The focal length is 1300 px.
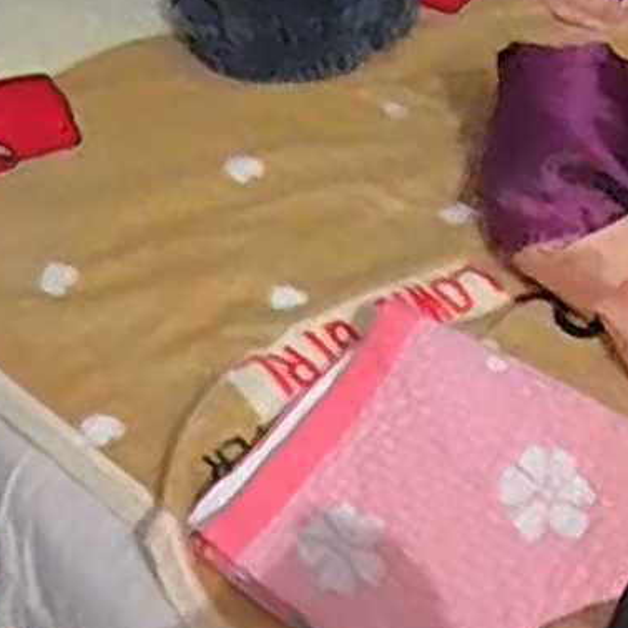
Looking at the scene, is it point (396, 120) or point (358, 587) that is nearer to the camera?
point (358, 587)

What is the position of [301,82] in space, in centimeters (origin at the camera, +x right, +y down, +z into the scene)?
(-0.9, -16.4, 91.3)

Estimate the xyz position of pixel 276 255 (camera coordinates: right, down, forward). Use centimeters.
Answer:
(-2.3, -3.7, 81.1)

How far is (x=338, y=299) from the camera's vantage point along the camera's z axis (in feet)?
2.612

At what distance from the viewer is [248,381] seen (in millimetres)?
740

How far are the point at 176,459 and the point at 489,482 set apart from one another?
16.8cm

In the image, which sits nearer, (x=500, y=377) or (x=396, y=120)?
(x=500, y=377)

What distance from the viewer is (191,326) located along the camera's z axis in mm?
783

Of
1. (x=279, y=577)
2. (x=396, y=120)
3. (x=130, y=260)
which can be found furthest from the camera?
(x=396, y=120)

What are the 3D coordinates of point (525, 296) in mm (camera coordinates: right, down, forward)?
(131, -11, 811)

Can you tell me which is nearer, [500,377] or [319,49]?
[500,377]

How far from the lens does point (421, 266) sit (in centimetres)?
82.2

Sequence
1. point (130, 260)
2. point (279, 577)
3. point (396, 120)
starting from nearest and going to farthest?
point (279, 577), point (130, 260), point (396, 120)

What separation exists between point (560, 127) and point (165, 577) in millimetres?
366

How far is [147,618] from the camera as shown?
674mm

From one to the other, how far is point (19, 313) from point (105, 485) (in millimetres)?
141

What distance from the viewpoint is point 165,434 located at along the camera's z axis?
0.745 m

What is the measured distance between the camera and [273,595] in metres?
0.660

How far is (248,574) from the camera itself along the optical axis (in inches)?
26.03

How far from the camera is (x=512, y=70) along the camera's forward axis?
2.773 feet

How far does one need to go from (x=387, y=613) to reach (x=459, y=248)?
0.866 ft

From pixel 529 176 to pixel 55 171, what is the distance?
310 mm

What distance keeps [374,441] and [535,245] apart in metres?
0.171
